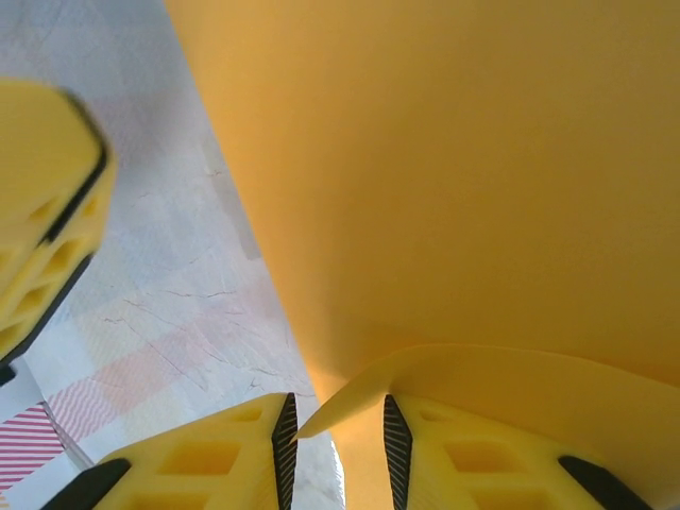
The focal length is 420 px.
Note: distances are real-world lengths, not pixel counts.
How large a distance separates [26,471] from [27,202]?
65.5cm

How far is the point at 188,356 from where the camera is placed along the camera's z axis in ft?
0.52

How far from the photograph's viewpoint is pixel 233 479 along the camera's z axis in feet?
0.19

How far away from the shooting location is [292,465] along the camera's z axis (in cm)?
8.7

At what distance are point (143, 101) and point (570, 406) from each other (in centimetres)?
11.7

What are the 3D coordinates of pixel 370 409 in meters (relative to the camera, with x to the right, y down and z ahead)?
(0.008, 0.036, 0.097)

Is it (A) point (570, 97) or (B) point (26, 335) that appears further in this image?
(B) point (26, 335)

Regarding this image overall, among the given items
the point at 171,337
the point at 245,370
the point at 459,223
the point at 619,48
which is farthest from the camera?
the point at 171,337

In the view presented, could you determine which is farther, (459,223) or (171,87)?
(171,87)

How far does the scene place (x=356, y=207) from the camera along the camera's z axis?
0.08 meters

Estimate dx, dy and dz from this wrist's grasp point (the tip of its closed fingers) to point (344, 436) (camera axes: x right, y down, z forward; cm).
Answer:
(0.1, 1.2, 1.6)

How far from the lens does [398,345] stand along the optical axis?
8.5cm

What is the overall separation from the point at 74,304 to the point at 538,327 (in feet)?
0.82

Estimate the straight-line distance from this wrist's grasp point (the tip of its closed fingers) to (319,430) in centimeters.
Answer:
1.5

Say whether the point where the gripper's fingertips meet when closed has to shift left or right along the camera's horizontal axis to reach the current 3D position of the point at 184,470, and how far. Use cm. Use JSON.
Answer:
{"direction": "left", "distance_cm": 2.6}

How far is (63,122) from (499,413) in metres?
0.09

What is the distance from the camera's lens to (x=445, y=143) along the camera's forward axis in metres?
0.06

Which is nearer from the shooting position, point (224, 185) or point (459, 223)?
point (459, 223)

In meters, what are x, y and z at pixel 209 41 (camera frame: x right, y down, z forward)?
(-0.026, -0.044, 0.085)

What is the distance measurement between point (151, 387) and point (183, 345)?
64 mm

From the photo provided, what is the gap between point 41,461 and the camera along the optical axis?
54.7 centimetres

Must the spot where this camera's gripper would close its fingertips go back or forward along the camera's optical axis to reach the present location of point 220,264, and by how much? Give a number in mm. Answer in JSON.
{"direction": "forward", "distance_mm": 24}

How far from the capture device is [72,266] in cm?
9.7

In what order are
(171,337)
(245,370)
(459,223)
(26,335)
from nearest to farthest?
(459,223)
(26,335)
(245,370)
(171,337)

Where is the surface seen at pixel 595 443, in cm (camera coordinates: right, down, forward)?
(3.9, 2.8, 6.2)

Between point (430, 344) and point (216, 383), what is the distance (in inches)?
3.91

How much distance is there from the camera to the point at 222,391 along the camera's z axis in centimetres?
15.0
